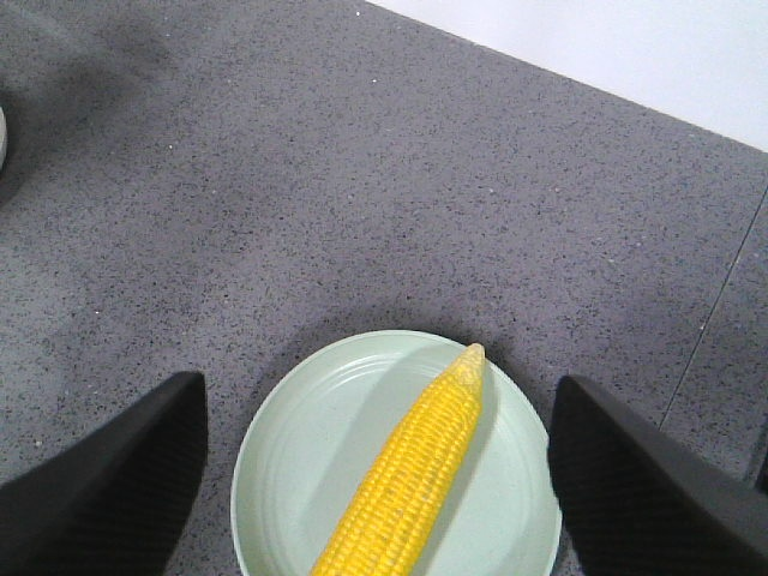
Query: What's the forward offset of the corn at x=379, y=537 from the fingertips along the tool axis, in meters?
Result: about 0.145 meters
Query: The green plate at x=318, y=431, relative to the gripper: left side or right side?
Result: left
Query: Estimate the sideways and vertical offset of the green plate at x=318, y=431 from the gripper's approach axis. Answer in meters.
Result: left by 0.042 meters, then down by 0.168 meters
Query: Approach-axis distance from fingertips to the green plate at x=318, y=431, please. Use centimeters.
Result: about 22.6 centimeters
